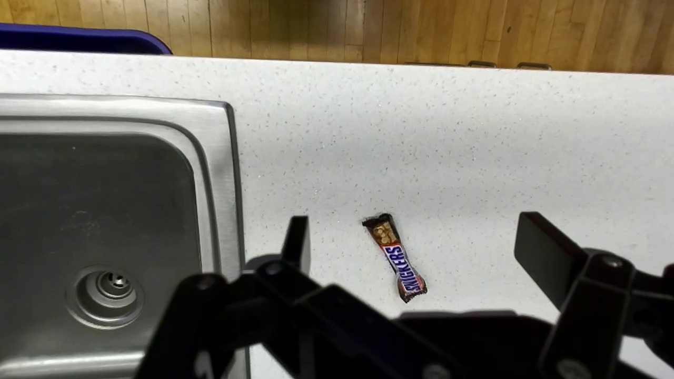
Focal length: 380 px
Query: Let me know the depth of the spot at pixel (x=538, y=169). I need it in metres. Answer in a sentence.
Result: Relative to the camera, the spot at pixel (x=538, y=169) sits at a depth of 0.476 metres.
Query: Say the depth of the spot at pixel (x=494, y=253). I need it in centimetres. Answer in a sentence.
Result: The spot at pixel (x=494, y=253) lies at roughly 51.0 centimetres from the camera.
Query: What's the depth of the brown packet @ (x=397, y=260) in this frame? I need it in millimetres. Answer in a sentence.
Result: Measured from the camera, the brown packet @ (x=397, y=260) is 460 millimetres away.
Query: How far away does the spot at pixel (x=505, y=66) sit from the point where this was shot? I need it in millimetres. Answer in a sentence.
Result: From the lens, the spot at pixel (x=505, y=66) is about 1311 millimetres away.
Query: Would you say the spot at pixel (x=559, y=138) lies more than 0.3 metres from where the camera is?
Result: yes
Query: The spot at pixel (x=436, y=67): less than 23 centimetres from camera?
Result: no
